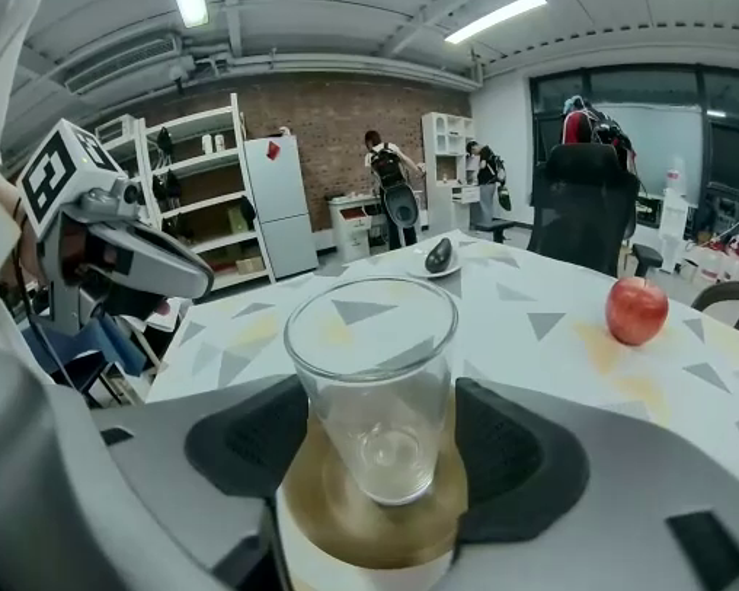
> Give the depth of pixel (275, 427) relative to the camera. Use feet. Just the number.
0.2
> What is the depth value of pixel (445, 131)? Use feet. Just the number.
9.1
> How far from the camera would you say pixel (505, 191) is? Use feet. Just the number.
8.9
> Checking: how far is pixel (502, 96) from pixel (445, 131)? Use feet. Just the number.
4.2
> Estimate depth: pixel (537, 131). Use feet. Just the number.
7.7
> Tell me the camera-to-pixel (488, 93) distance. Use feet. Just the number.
8.5
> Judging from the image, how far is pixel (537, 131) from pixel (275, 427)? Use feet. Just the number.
14.4
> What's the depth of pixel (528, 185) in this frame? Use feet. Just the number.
9.0
